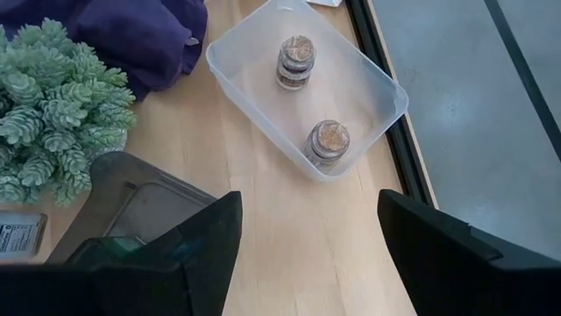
Distance of point (526, 92) from the lens (meters)? A rough figure will do. Answer in JSON.
=> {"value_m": 1.36}
please estimate depth for point (268, 184)
[meters] A rough figure will do. Answer in JSON.
=> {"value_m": 0.32}
what depth is point (317, 300) at
[meters] A rough figure will do. Answer in JSON.
=> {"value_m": 0.30}
